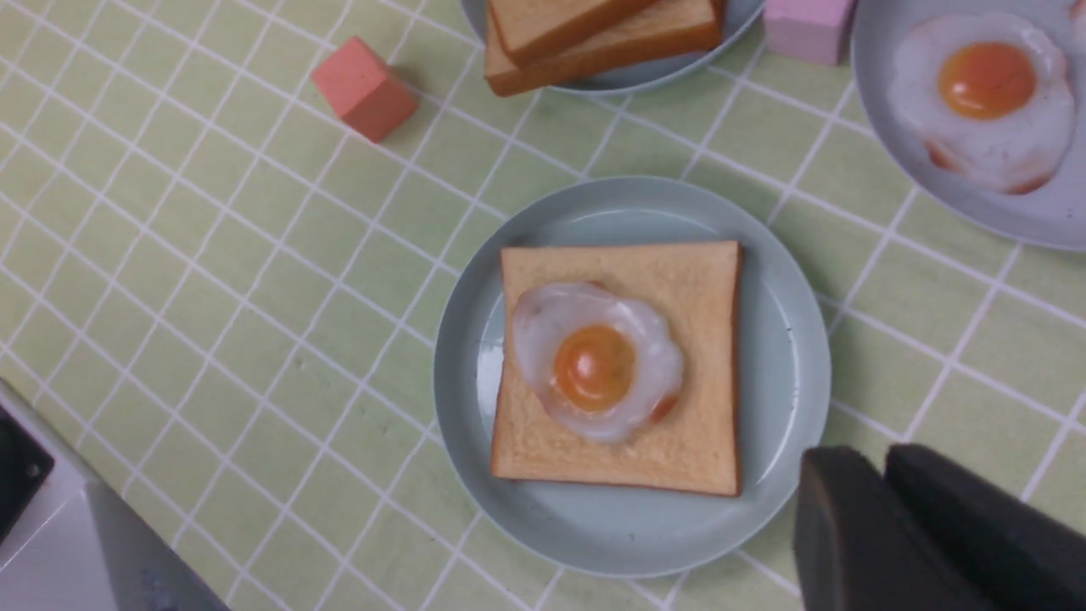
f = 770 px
Input: Hmm, which would you say is smaller in real life, the coral block @ (371, 100) or the toast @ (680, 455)?
Output: The coral block
Input: Tell me whether the coral block @ (371, 100) is left or right of the toast in the image.
Output: Left
Input: in the photo, does the coral block @ (371, 100) have to go down or up to get to the toast?
Output: Down
